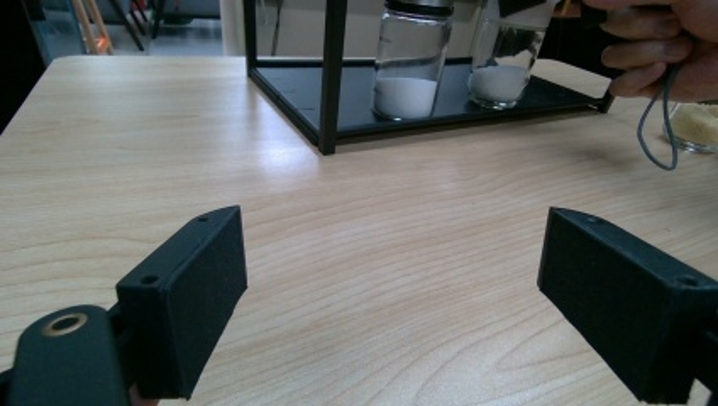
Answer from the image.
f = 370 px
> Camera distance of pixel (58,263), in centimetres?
16 centimetres.
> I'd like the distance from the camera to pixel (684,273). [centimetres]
6 centimetres.
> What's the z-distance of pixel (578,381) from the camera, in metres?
0.15 metres.
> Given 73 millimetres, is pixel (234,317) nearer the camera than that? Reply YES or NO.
NO.
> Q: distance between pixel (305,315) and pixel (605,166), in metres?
0.30 metres.
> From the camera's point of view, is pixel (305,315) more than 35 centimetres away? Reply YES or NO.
NO.
